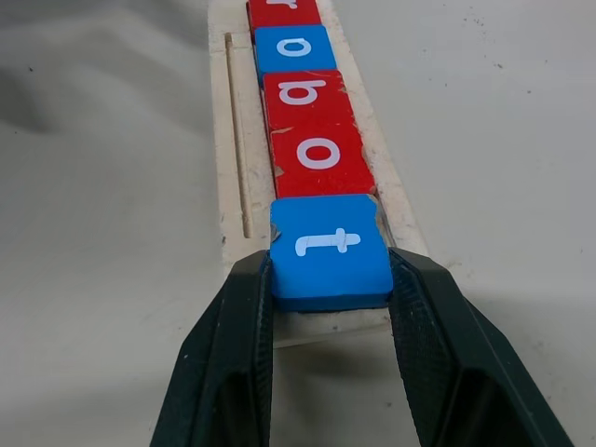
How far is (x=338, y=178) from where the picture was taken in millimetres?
108

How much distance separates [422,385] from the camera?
70mm

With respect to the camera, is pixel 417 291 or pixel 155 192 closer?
pixel 417 291

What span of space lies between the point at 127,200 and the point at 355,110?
0.088 m

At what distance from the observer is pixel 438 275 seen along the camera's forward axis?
7.6 centimetres

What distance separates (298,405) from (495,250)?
7.6cm

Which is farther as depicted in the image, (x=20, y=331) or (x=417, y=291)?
(x=20, y=331)

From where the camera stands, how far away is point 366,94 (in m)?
0.144

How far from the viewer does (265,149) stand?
12.6cm

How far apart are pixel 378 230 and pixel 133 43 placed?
0.481ft

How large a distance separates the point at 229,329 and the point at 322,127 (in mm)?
76

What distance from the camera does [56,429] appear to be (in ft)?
0.285

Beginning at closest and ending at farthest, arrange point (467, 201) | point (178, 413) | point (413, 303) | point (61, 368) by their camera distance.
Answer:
point (178, 413)
point (413, 303)
point (61, 368)
point (467, 201)

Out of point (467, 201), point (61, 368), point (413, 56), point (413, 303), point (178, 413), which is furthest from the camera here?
point (413, 56)

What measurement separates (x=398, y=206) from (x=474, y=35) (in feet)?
0.383

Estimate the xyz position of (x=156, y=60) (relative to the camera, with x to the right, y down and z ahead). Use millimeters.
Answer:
(-60, -72, 161)

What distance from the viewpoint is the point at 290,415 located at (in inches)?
3.53

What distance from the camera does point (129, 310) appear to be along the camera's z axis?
0.338 feet

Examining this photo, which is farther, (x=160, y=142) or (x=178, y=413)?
(x=160, y=142)

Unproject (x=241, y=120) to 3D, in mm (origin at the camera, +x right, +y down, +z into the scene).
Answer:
(-19, -37, 134)

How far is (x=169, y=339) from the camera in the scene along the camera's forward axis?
99 millimetres

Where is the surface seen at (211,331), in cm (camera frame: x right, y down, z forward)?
(-1.5, 1.9, 6.6)

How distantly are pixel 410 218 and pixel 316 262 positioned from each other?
0.043 meters
